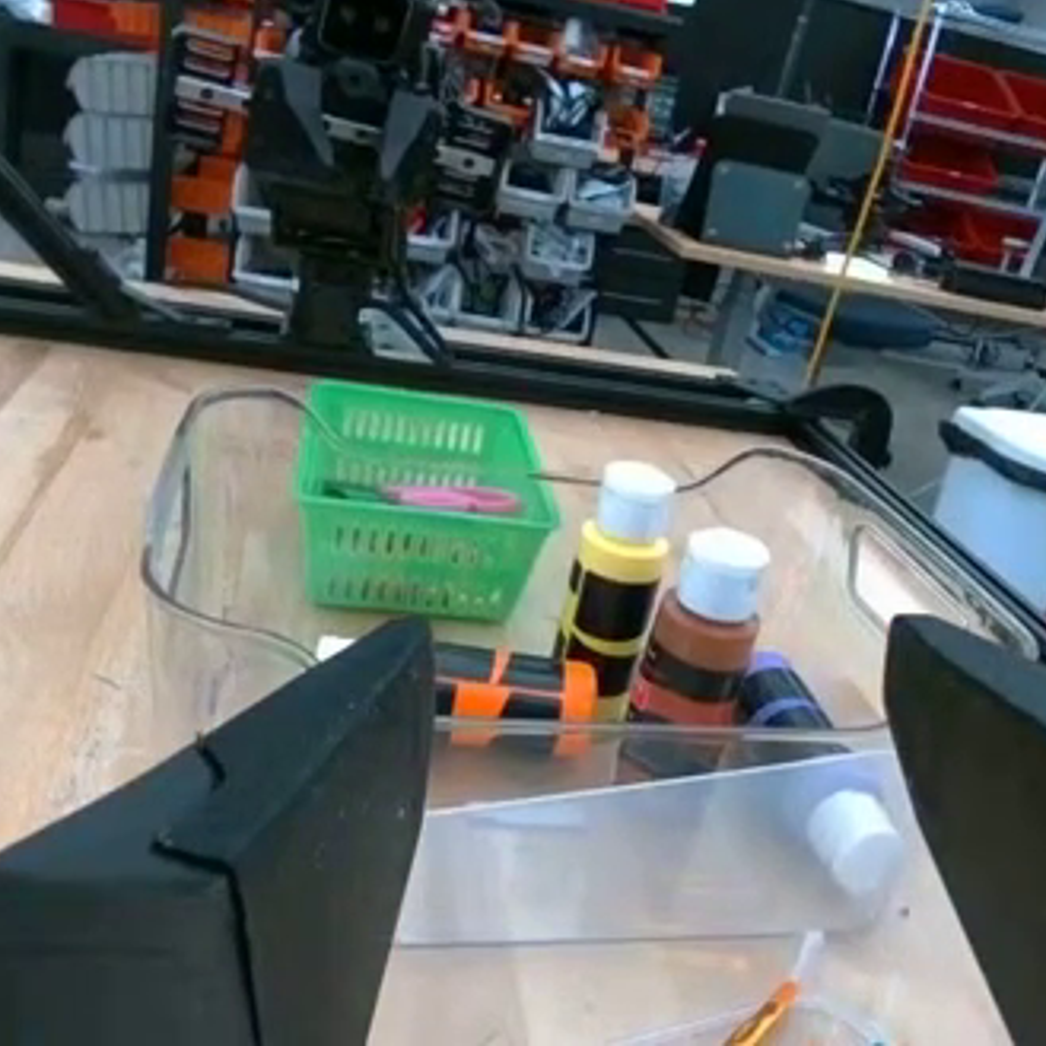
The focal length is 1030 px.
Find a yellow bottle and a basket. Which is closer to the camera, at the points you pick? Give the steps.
Yellow bottle: pixel (621, 557), depth ≈ 37.5 cm
Basket: pixel (402, 557), depth ≈ 43.6 cm
Depths: 37.5 < 43.6
Closer to the camera: yellow bottle
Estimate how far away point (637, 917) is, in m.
0.319
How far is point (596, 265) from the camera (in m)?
2.561
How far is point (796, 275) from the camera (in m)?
2.414
